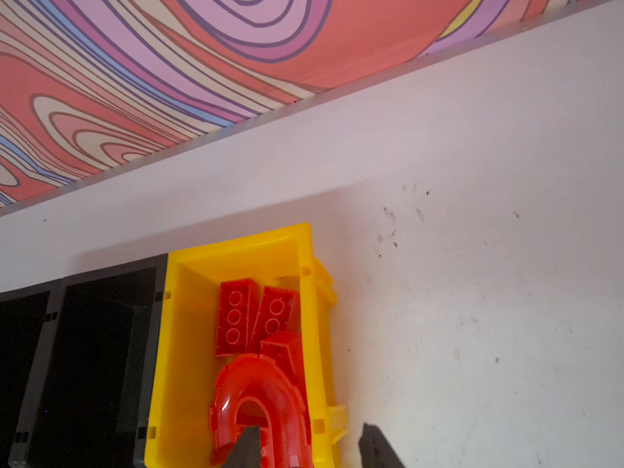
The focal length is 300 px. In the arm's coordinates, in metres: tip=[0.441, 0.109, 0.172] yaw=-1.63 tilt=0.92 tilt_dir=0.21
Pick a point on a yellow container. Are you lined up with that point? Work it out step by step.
Yellow container: at (274, 256)
Where the gripper would land if lowered vertically: (372, 421)
Error right in the image ≈ -0.057 m
Error up in the image ≈ 0.111 m
Image right, in the arm's axes = (cos(yaw), sin(yaw)) = (cos(-1.63), sin(-1.63)) = (-0.059, -0.998)
Image up, in the arm's axes = (-sin(yaw), cos(yaw)) = (0.998, -0.059)
Move = error right · image right + error up · image up = -0.057 · (-0.059, -0.998) + 0.111 · (0.998, -0.059) = (0.114, 0.050) m
Goal = tip + move = (0.441, 0.109) + (0.114, 0.050) = (0.555, 0.159) m
Length of the move = √(0.114² + 0.050²) = 0.124 m
Lined up (within 0.02 m)? 0.124 ≥ 0.02, so no
